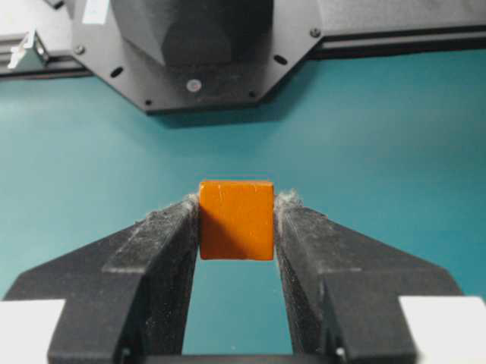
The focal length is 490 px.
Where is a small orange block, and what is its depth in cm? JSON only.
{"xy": [237, 208], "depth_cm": 15.8}
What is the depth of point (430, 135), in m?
0.373
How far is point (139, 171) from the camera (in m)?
0.368
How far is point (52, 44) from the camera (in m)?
0.420
